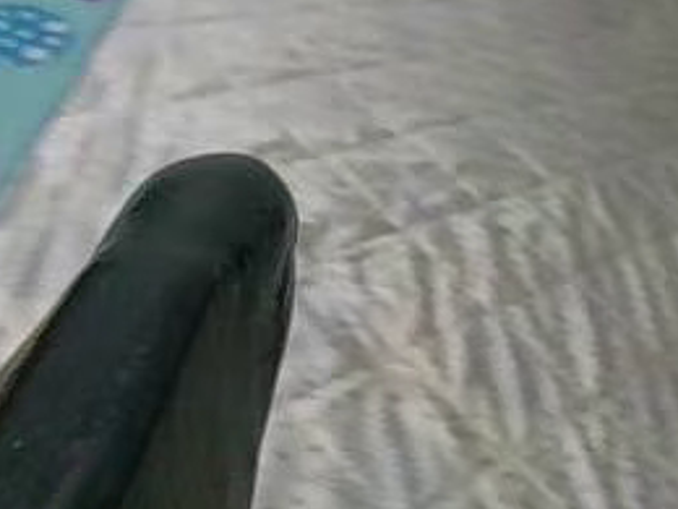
3D dist point (x=337, y=481) to point (x=567, y=471): 148 mm
true distance point (x=126, y=58) to point (x=431, y=14): 362 mm
depth separation point (x=160, y=351) to point (x=126, y=58): 746 mm
d(point (x=108, y=387), point (x=9, y=176)): 636 mm
depth of point (x=431, y=14): 1059 mm
point (x=337, y=481) camera range: 584 mm
